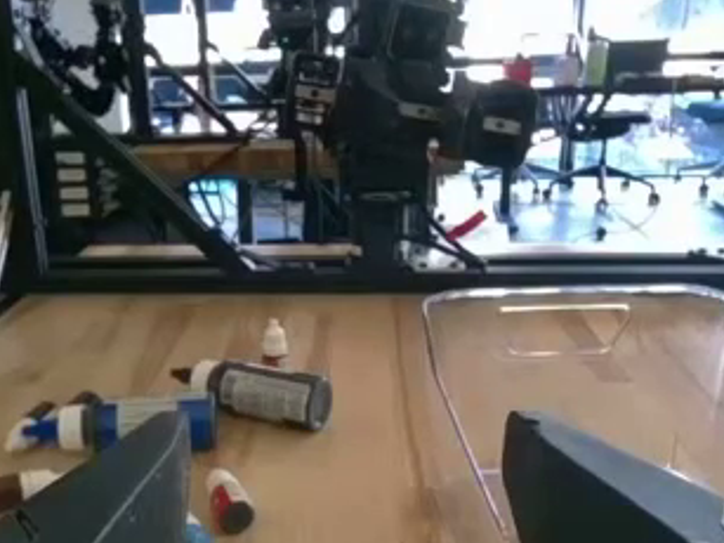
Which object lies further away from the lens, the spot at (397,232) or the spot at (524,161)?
spot at (397,232)
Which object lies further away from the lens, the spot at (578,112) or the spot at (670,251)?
spot at (578,112)
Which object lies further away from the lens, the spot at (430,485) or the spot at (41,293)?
spot at (41,293)
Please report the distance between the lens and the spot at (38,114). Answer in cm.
76.0
